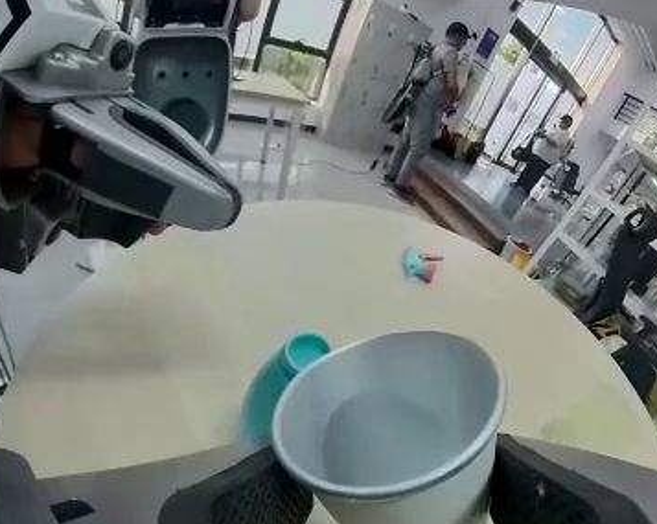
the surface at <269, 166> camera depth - 2.77m
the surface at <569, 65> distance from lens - 3.79m
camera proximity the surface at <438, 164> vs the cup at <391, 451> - the cup at <391, 451>
